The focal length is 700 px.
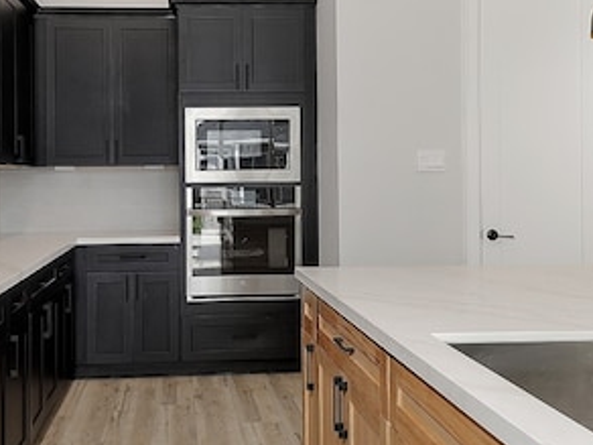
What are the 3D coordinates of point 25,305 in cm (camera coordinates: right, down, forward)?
(-118, 36, 294)

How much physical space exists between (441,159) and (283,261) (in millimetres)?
1163

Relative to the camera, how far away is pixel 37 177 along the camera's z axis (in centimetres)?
484

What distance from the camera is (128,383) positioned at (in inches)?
173

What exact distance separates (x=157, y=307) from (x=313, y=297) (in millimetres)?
2204

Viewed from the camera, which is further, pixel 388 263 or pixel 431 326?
pixel 388 263

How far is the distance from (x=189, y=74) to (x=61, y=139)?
0.98 meters

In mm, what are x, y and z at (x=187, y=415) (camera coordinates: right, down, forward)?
(-598, 1041, 3827)

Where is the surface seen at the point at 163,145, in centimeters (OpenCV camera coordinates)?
(-91, -52, 468)

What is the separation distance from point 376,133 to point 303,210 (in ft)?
2.44

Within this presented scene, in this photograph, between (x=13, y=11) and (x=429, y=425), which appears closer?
(x=429, y=425)

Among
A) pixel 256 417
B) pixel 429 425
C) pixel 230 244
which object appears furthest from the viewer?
pixel 230 244

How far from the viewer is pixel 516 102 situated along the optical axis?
4163mm

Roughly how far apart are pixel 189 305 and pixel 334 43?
6.09ft

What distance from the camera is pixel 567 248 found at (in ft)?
14.0

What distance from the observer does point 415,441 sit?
1506 mm

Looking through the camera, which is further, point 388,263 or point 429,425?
point 388,263

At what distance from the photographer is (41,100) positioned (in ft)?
14.7

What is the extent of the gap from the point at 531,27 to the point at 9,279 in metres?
3.15

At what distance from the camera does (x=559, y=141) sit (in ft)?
13.8

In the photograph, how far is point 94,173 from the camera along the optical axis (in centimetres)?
494

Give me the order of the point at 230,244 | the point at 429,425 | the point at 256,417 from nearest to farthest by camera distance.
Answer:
the point at 429,425 < the point at 256,417 < the point at 230,244

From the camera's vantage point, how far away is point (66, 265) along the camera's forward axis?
4.06m
